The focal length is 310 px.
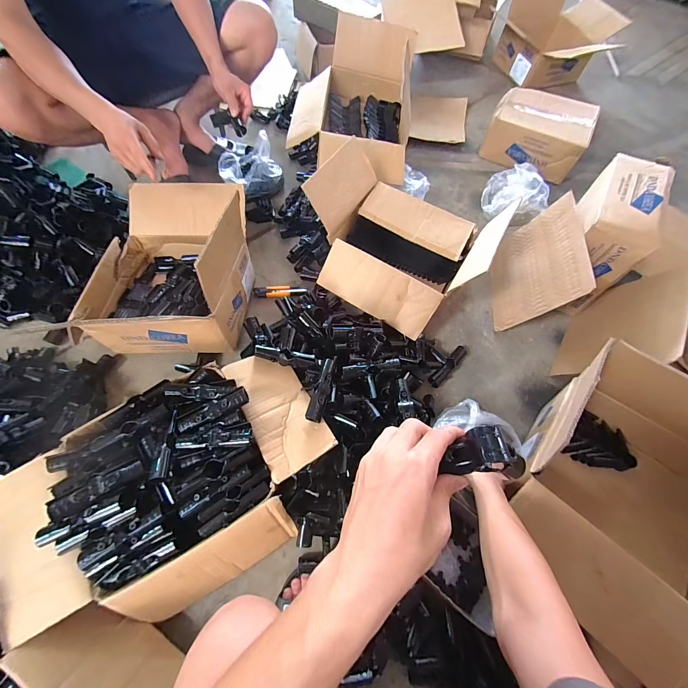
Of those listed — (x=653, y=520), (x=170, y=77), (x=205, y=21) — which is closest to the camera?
(x=653, y=520)

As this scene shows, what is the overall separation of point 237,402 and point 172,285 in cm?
40.6

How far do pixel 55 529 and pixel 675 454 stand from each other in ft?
3.637

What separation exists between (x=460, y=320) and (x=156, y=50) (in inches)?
49.04

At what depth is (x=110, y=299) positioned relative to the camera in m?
0.776

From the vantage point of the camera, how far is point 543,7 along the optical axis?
1.464m

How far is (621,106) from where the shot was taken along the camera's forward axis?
4.687 feet

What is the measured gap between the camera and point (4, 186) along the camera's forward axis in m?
0.833

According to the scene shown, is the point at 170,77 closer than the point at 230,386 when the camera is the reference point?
No

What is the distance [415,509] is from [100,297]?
866 mm

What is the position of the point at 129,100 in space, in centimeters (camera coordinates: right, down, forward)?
(-67.8, -76.8, 97.2)

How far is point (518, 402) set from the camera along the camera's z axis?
2.625 ft

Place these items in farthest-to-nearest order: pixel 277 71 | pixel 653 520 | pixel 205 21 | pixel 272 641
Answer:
pixel 277 71 → pixel 205 21 → pixel 653 520 → pixel 272 641

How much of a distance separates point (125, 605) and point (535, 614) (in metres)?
0.603

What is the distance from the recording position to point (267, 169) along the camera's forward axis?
1.013 m

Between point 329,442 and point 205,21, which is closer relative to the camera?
point 329,442

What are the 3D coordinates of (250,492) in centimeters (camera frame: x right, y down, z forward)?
(-16.7, 26.5, 55.1)

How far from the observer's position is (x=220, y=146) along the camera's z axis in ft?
3.681

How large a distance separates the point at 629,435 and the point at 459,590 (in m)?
0.482

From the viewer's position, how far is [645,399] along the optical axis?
60.7 cm

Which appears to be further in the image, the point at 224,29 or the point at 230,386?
the point at 224,29

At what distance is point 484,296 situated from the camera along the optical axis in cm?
94.1

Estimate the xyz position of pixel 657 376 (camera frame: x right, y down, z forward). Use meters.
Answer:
(0.574, 0.059, 0.563)
